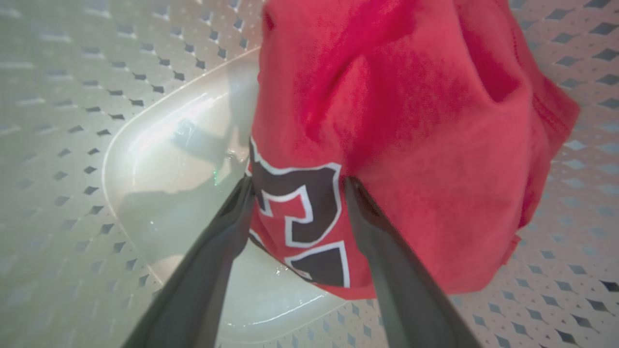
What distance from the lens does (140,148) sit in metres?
0.14

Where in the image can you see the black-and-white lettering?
(310,203)

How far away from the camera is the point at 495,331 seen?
124mm

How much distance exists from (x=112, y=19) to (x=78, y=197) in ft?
0.30

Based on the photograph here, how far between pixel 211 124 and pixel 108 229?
0.276 ft

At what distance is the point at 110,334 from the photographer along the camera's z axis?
0.371ft

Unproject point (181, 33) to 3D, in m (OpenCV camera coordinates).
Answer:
(-0.056, -0.058, 0.102)

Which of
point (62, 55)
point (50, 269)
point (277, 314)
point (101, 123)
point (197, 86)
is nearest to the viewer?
point (62, 55)

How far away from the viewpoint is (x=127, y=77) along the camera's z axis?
0.11 meters

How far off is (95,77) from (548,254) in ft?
0.83

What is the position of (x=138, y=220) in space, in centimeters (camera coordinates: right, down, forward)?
(-10.8, 3.4, 14.5)

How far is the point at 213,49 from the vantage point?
12.3 centimetres

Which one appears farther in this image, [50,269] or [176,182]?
[176,182]

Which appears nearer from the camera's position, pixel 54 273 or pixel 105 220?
pixel 54 273

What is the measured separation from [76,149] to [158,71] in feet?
0.18

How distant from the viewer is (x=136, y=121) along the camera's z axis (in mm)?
136

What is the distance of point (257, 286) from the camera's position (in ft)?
0.54

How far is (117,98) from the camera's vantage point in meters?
0.11
